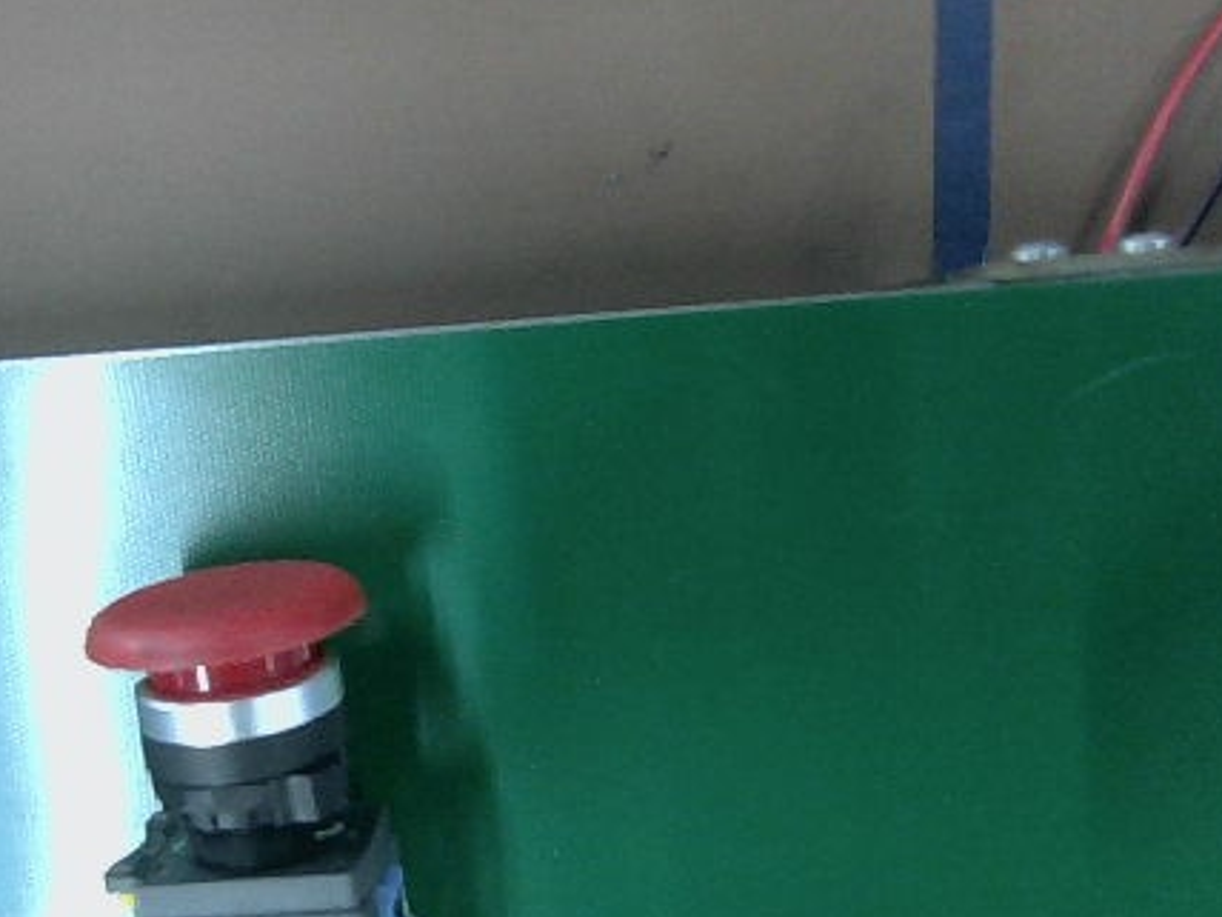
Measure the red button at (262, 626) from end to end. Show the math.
Real size ≈ 3.8 cm
Opposite edges: (90, 653), (363, 611)
Apparent size = √((363 - 90)² + (653 - 611)²) = 276 px
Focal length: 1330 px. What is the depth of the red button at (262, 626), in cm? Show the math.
Depth = focal length · real size / apparent size = 1330 · 3.8 / 276 = 18.3 cm
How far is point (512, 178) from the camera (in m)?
0.26
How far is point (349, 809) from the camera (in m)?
0.19
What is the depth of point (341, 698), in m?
0.19
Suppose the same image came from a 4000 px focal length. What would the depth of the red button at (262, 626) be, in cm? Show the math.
Depth = focal length · real size / apparent size = 4000 · 3.8 / 276 = 55.1 cm
